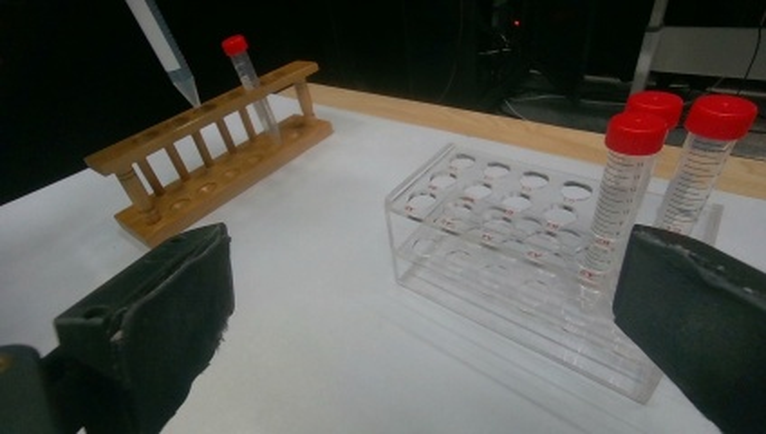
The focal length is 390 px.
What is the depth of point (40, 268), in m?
0.349
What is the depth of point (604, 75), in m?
1.928
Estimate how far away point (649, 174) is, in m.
0.168
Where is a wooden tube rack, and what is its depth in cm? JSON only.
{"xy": [167, 210], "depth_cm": 36.8}
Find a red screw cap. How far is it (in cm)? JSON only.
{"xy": [636, 129], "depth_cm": 15.4}
